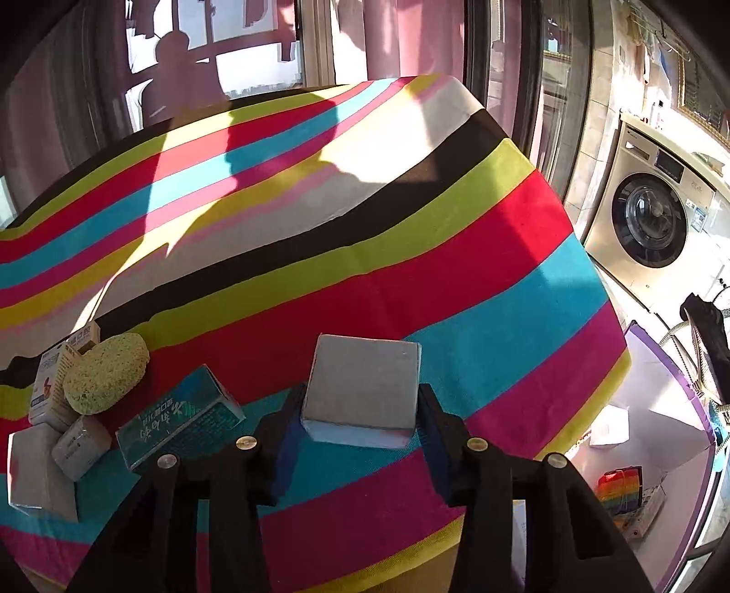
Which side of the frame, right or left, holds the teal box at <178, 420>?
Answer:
left
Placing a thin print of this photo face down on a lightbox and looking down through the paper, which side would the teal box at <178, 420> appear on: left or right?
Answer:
right
